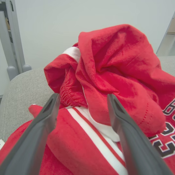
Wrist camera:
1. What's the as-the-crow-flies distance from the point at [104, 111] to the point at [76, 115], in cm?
3.7 centimeters
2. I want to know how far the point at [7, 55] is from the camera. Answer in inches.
20.2 inches
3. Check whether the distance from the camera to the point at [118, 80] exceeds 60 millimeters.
Yes
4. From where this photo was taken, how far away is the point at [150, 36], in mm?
848 millimeters
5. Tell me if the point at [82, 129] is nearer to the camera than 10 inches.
Yes
